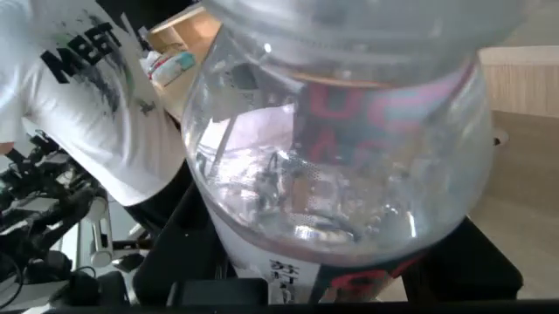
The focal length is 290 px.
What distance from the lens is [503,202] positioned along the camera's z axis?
19.37 inches
